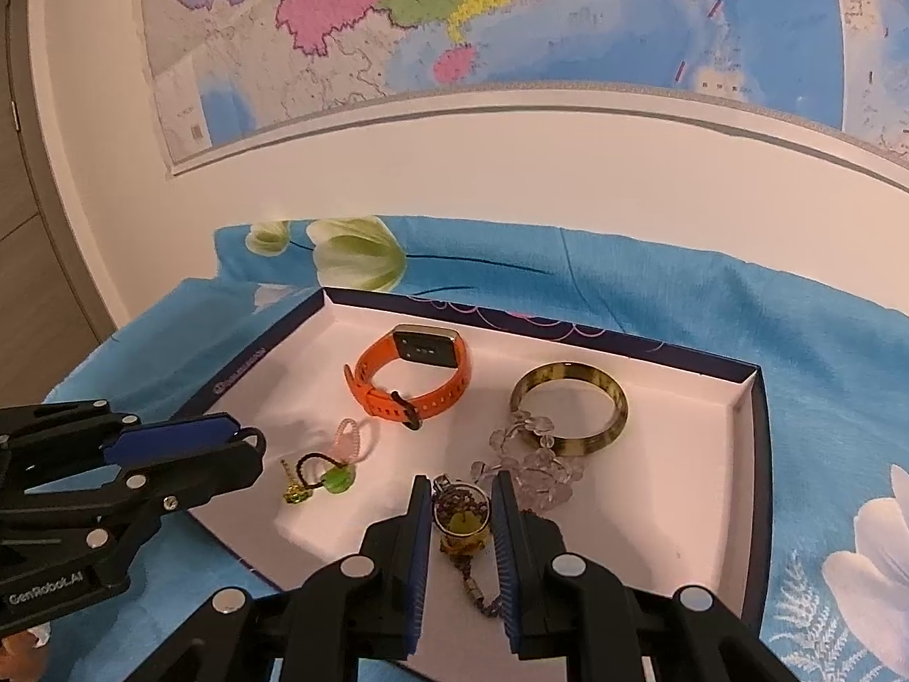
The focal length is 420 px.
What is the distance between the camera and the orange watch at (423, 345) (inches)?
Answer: 9.7 inches
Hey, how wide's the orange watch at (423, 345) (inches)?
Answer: 2.6 inches
